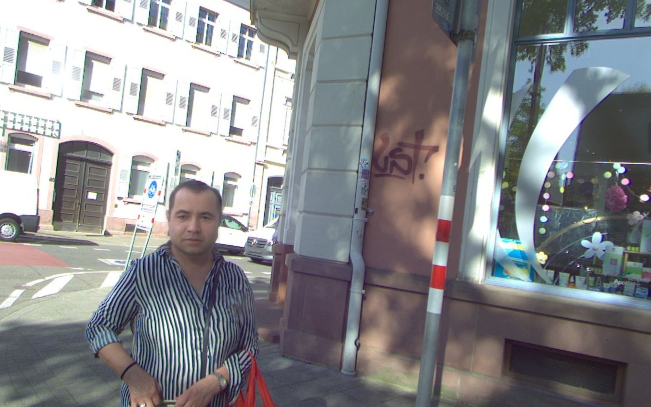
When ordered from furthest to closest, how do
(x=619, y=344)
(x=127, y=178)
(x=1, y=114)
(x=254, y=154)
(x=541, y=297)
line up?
(x=254, y=154)
(x=127, y=178)
(x=1, y=114)
(x=541, y=297)
(x=619, y=344)

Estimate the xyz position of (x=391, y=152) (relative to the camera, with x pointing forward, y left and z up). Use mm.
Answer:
(4423, -572, 432)

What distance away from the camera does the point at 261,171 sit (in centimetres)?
2513

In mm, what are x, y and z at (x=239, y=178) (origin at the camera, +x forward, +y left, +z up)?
(24565, 4378, 1228)

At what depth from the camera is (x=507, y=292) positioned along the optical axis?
4060 mm

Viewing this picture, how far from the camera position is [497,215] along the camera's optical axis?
4138 millimetres

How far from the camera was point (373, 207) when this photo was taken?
448 centimetres

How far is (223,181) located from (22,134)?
8974 mm

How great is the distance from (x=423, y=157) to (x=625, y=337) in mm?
1917

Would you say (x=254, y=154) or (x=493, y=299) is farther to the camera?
(x=254, y=154)

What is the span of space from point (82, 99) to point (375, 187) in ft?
60.8

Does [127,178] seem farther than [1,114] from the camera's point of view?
Yes

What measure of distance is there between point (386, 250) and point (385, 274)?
208 millimetres

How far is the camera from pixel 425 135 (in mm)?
4330

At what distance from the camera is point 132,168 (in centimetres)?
2076

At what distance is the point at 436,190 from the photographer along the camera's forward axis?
4280 mm

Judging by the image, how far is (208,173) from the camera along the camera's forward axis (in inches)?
908

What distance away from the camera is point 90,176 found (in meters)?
19.7

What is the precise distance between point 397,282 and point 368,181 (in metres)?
0.88

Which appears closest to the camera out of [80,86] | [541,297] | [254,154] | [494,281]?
[541,297]

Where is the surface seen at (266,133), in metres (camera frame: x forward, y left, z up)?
(25.22, 3.07, 3.46)

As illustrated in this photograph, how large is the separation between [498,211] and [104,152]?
19.2 metres

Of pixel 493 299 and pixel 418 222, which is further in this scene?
pixel 418 222
